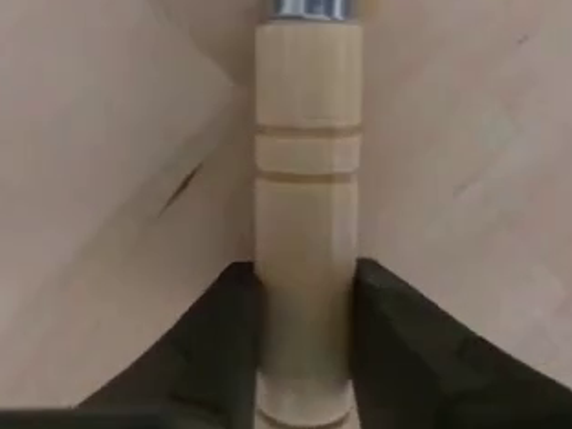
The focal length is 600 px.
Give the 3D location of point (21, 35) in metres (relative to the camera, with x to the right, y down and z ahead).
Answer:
(-0.045, -0.030, 0.096)

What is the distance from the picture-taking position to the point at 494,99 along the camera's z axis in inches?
4.35

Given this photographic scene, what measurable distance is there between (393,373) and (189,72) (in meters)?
0.059

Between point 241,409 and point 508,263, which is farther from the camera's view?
point 508,263

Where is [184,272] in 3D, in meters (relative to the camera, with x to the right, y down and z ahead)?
(-0.020, 0.011, 0.112)

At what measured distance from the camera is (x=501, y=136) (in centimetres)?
11.3

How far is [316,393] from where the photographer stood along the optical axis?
101mm

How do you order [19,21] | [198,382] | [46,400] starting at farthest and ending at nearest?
1. [46,400]
2. [19,21]
3. [198,382]

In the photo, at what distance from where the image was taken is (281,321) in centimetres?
10.0

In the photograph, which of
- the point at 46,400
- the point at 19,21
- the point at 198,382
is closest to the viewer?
the point at 198,382

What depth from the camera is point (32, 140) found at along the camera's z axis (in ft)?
0.333

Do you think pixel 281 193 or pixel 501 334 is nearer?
pixel 281 193

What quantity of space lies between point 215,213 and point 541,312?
6.9 cm

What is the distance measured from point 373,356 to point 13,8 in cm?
8.0

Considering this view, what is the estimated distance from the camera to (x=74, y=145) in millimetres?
103

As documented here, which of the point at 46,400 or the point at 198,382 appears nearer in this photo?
the point at 198,382

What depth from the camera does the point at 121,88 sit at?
10.1cm

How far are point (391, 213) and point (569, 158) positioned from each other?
0.035 metres

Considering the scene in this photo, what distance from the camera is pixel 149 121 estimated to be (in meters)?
0.103

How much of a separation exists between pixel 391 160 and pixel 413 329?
4.1cm

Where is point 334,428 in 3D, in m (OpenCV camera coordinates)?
(0.008, 0.036, 0.104)

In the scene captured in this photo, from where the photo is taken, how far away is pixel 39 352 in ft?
0.371

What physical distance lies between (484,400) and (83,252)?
75mm
